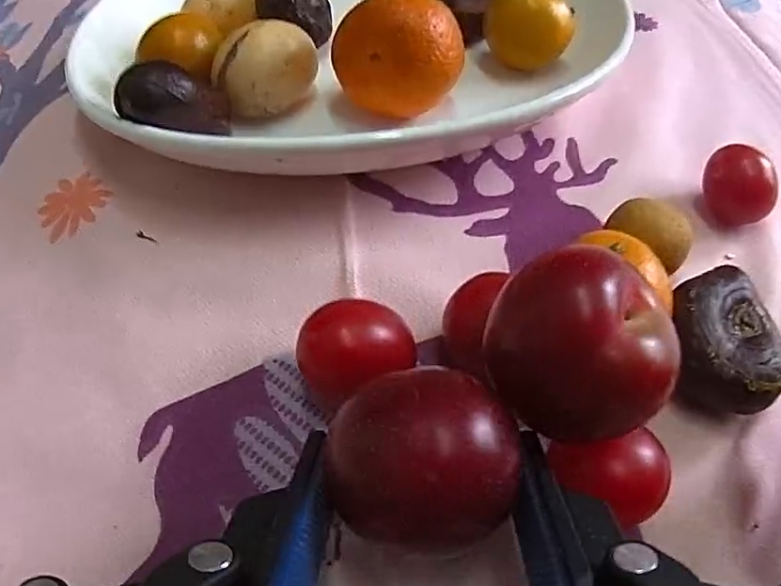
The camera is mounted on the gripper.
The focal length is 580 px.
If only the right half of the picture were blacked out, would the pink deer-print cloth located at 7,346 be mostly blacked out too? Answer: no
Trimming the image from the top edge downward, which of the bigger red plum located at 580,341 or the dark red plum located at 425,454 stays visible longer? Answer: the dark red plum
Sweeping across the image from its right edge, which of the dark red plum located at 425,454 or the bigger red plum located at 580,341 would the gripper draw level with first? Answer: the bigger red plum
